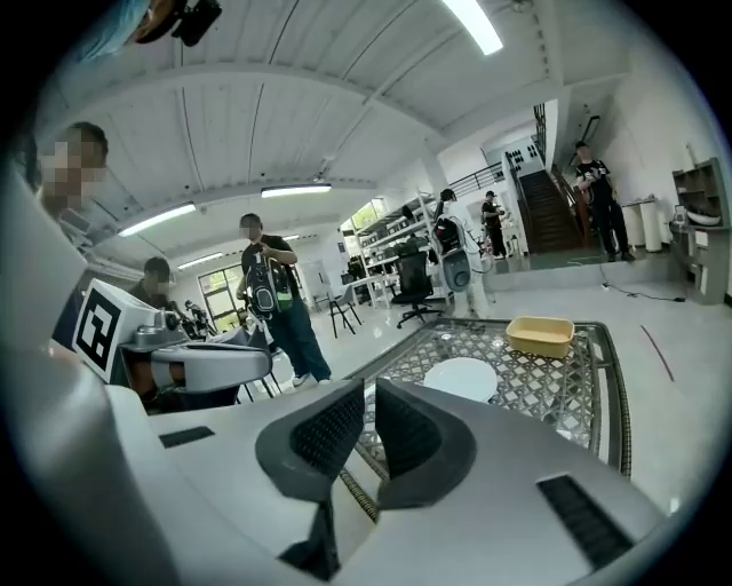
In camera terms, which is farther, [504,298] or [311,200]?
[311,200]

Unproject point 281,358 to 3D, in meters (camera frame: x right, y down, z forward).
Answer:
(-1.454, 1.069, 2.588)

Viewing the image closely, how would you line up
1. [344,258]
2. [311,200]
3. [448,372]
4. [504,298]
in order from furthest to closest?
[344,258]
[311,200]
[504,298]
[448,372]

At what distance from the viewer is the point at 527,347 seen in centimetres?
31.8

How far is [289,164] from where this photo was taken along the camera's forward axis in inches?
84.18

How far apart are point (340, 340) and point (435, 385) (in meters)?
2.501

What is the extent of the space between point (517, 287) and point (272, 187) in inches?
158.95

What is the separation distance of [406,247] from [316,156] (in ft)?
6.717

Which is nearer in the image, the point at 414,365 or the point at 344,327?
the point at 414,365

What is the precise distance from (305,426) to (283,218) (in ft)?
15.652

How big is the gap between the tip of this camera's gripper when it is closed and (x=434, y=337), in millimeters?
552

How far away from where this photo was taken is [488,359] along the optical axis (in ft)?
1.248

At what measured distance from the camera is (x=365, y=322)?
3226mm

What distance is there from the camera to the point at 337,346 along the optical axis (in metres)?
2.524

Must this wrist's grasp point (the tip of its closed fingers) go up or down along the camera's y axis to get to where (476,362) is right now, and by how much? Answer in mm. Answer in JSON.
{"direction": "down", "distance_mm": 108}

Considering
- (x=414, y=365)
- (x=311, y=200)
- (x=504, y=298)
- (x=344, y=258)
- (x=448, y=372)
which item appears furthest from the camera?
(x=344, y=258)

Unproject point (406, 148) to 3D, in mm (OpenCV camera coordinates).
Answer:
(668, -2650, 2548)

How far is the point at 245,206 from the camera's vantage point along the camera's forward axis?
271.4cm

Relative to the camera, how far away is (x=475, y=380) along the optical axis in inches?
12.67

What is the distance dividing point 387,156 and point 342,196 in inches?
58.50

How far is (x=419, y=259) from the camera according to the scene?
2497mm

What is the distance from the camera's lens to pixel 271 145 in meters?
1.635

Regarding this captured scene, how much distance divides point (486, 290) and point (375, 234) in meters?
2.430

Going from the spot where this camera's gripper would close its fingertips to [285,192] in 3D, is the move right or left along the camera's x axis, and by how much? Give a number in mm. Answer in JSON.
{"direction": "left", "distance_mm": 1325}

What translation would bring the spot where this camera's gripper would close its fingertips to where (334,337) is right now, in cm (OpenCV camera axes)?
(-60.8, 69.5, 283.2)

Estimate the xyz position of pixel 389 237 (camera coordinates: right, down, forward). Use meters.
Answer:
(0.381, -1.098, 3.230)

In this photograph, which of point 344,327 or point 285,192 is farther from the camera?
point 344,327
